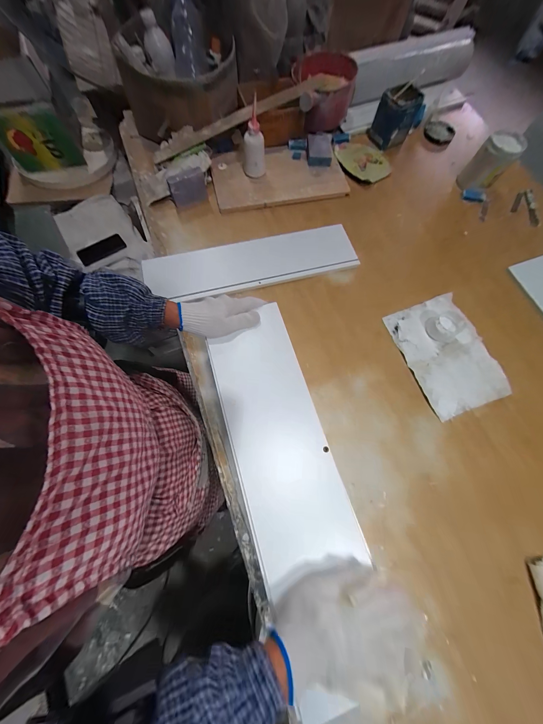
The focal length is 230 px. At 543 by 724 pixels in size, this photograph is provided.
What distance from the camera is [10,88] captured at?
32.51 inches

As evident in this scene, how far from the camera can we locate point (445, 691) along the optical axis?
378 mm

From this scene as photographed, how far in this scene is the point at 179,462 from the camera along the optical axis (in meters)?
0.365

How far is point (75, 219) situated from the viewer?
0.958 m

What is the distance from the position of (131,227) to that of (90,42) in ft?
1.893

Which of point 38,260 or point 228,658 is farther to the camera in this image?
point 38,260

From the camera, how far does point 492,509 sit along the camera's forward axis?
1.513 ft

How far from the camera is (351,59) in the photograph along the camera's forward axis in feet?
2.363

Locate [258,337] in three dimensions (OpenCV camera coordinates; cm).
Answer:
(-2.4, -4.6, 42.7)

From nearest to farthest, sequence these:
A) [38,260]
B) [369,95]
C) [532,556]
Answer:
[38,260], [532,556], [369,95]

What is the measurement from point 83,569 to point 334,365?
48.1cm

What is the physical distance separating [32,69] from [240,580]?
6.913 ft

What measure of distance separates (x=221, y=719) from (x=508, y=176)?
4.242 ft

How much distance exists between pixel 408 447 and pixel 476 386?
8.67 inches

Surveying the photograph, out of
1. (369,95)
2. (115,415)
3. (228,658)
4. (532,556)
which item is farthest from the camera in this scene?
(369,95)

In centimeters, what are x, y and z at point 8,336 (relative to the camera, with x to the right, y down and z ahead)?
(-18.9, -1.9, 16.7)

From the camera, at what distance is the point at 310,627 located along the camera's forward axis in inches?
10.55

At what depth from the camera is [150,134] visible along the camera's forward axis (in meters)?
0.750

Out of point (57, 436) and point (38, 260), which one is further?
point (38, 260)

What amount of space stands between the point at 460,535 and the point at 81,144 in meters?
1.920

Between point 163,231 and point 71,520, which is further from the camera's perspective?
point 163,231

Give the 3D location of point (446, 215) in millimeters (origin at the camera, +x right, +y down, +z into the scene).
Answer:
(497, -415, 659)

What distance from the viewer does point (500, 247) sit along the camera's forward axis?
25.93 inches
